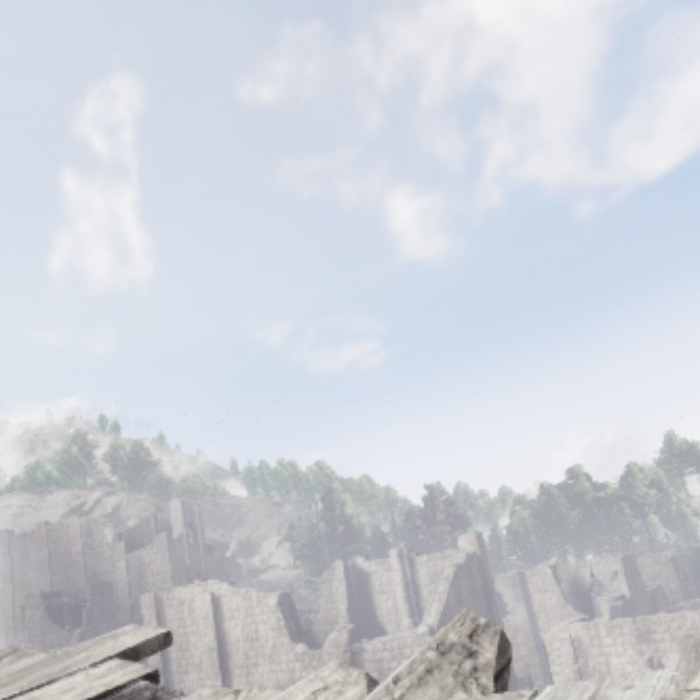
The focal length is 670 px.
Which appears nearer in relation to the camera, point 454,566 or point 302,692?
point 302,692

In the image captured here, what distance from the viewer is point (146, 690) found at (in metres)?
4.47

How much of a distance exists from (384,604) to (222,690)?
4328cm

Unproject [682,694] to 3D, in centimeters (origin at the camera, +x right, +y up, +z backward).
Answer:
(126, -136, -260)

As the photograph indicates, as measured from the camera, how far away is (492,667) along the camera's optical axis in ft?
12.3

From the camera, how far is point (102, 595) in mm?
60248

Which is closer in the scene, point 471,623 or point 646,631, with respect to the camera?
point 471,623

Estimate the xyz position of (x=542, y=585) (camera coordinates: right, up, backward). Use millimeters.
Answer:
(13106, -17040, -46957)

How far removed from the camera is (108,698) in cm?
436

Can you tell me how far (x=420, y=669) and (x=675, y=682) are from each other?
1481mm

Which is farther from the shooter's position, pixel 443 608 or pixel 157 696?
pixel 443 608

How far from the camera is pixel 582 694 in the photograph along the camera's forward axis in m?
2.99

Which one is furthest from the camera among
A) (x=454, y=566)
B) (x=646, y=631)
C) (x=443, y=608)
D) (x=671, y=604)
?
(x=671, y=604)

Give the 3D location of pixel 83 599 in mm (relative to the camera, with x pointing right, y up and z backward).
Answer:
(-24955, -23933, -57766)

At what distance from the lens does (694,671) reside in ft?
9.31

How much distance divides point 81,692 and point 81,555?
235 ft

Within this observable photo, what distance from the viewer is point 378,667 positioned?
1343 inches

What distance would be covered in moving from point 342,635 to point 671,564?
3567 cm

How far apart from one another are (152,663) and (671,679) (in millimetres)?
45495

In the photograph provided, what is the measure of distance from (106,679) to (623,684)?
3.61 meters

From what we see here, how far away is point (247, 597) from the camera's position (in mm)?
39012

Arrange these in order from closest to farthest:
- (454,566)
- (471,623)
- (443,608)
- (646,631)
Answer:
(471,623)
(646,631)
(443,608)
(454,566)

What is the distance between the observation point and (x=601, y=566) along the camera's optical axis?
50482mm
